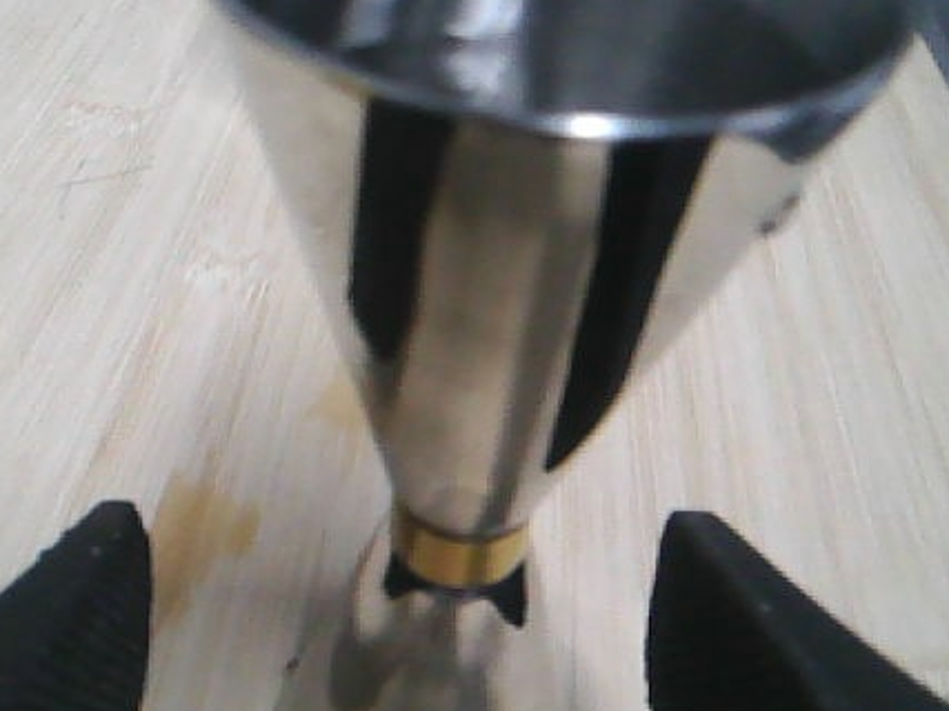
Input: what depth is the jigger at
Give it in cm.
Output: 9.8
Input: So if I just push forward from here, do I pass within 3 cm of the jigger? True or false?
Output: false
